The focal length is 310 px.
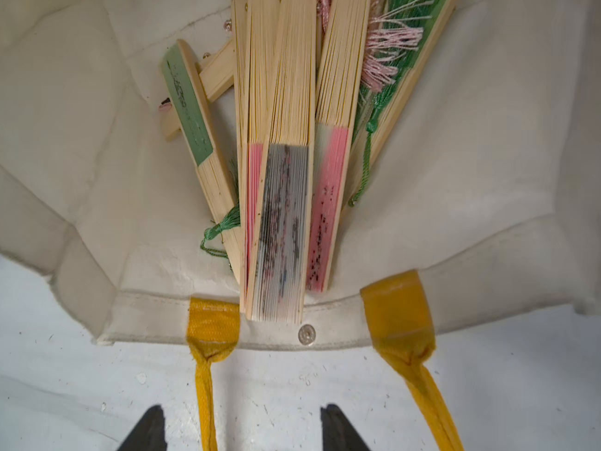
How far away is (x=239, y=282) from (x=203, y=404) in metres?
0.094

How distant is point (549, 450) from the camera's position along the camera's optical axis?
19.2 cm

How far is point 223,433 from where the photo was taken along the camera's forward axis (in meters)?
0.224

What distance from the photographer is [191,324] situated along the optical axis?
0.187 metres

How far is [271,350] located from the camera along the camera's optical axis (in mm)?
234

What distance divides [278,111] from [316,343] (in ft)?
0.487

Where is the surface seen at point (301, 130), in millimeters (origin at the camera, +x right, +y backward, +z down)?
(-1, -182, -50)

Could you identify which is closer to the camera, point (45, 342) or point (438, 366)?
point (438, 366)

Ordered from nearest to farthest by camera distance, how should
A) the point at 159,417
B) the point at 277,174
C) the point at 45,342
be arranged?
the point at 159,417, the point at 277,174, the point at 45,342

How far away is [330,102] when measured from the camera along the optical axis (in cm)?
18.6

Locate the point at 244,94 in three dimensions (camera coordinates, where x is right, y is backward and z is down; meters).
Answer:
(-0.034, -0.183, -0.071)

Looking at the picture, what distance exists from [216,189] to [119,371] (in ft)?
0.615

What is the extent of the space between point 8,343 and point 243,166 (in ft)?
1.149

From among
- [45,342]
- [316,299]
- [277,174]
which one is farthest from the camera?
[45,342]

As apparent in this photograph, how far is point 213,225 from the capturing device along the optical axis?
228 mm

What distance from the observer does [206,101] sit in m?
0.231

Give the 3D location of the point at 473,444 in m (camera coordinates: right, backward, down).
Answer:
(0.100, -0.198, 0.121)

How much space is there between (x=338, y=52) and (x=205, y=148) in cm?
10.4

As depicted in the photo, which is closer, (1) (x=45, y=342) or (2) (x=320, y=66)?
(2) (x=320, y=66)

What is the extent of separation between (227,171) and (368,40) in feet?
0.371

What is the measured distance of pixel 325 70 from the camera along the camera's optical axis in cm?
18.7

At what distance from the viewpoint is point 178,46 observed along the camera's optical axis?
0.792ft

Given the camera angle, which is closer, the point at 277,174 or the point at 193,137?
the point at 277,174
